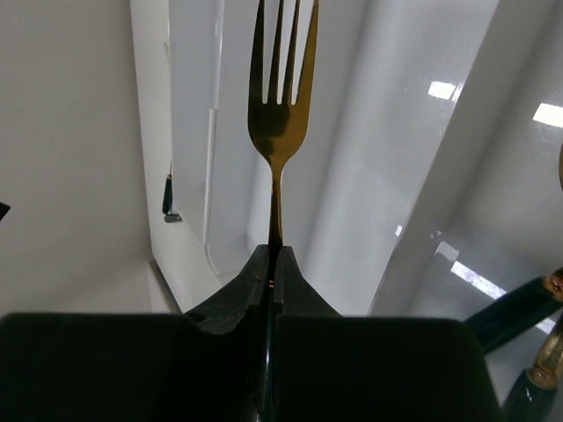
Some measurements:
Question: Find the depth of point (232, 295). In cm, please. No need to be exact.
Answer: 9 centimetres.

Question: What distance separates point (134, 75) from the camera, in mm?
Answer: 614 millimetres.

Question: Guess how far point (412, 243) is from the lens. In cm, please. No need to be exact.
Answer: 15 centimetres.

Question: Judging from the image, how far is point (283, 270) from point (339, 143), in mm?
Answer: 105 millimetres.

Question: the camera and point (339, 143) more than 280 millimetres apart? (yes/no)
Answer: No.

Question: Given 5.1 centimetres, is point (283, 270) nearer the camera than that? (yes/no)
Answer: No.

